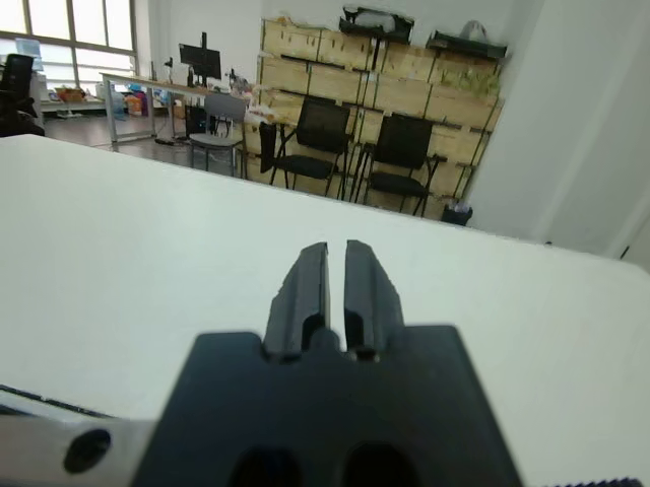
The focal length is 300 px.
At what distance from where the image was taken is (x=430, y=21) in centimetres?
272.4

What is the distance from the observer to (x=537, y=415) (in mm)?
243

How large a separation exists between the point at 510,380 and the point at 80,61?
585.1cm

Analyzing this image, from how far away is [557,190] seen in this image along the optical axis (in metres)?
2.40

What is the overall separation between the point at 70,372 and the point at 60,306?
8.4cm

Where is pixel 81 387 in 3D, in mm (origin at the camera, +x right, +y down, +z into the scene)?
(-168, 84, 196)

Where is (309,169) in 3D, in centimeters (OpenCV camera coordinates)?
(-21.5, -74.8, 248.6)

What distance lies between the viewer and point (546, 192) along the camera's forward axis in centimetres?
244.8

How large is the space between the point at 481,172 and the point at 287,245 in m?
2.86

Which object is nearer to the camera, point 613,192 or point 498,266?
point 498,266

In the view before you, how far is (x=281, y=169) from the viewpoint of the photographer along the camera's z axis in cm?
281.5

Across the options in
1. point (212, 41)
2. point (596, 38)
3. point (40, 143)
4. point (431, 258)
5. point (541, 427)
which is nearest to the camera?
point (541, 427)

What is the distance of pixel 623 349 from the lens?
0.36 meters

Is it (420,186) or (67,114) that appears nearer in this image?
(420,186)

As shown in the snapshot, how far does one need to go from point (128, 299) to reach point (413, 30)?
11.206 ft

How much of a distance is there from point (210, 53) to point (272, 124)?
1.96m

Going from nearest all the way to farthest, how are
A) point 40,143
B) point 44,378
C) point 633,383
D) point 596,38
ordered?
point 44,378, point 633,383, point 40,143, point 596,38

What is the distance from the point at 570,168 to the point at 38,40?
5.77 meters

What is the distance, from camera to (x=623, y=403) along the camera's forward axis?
0.27m

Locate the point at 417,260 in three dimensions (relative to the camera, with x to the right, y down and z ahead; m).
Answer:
(0.131, 0.000, 0.476)

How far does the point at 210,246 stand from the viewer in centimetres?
39.9

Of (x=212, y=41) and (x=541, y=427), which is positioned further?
(x=212, y=41)

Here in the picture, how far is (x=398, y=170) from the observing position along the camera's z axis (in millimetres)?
2867
